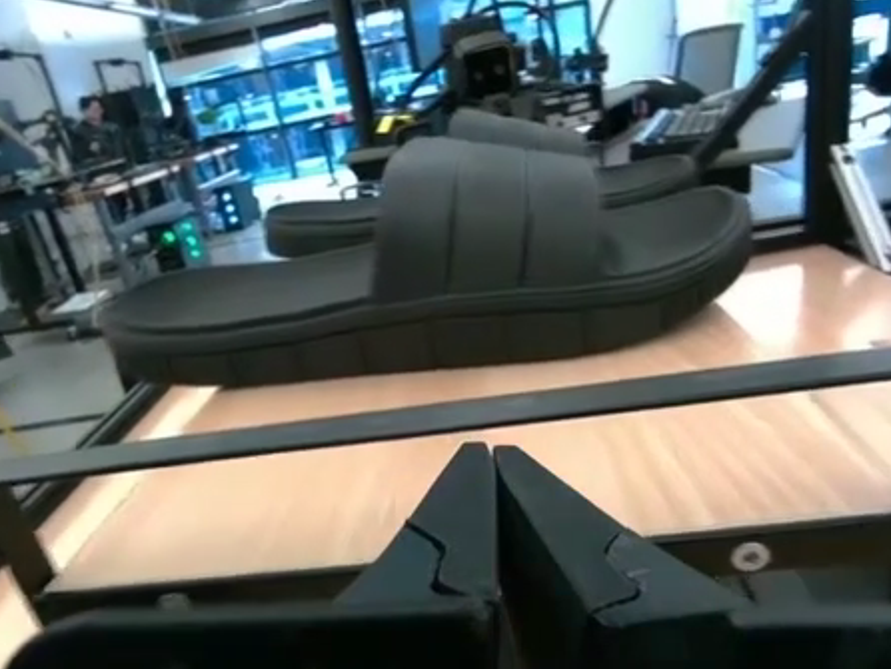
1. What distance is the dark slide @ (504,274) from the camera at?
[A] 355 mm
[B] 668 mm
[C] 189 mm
[C] 189 mm
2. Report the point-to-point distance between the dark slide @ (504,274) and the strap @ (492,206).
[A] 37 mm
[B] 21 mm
[B] 21 mm
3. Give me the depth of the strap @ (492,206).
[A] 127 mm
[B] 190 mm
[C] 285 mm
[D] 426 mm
[B] 190 mm
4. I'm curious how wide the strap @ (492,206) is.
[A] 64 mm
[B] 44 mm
[A] 64 mm
